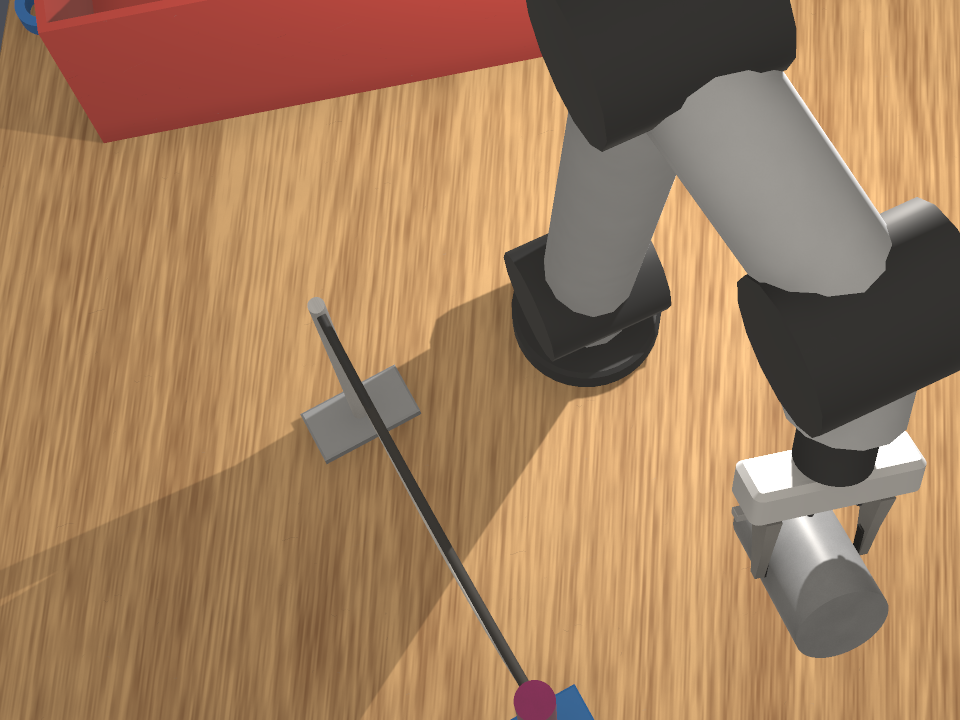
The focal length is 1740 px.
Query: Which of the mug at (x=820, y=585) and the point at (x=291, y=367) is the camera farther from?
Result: The point at (x=291, y=367) is the more distant one.
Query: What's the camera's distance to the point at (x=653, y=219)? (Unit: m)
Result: That's 1.22 m.
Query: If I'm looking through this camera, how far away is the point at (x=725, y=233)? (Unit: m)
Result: About 0.97 m from the camera.
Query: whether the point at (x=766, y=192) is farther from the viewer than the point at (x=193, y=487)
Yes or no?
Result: No.
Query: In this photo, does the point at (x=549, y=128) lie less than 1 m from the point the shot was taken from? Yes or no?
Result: No.
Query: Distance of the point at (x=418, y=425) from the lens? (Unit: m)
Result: It's roughly 1.59 m from the lens.
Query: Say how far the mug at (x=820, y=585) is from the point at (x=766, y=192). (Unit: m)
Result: Somewhere around 0.30 m.
